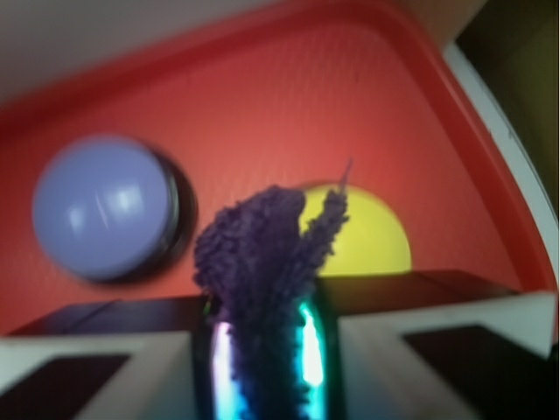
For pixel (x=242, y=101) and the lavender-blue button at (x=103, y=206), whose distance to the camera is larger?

pixel (x=242, y=101)

